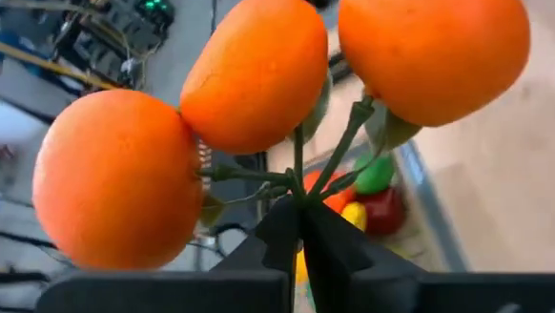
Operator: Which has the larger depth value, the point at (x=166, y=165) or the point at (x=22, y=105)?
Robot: point at (x=22, y=105)
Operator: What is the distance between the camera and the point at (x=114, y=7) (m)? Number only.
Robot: 3.54
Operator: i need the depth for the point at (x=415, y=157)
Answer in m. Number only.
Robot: 0.51
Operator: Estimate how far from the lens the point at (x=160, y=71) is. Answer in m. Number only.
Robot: 3.62
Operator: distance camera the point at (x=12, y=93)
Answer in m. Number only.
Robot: 3.09
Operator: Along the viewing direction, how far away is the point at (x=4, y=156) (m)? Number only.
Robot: 3.42
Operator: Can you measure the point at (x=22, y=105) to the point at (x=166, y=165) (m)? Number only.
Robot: 4.12
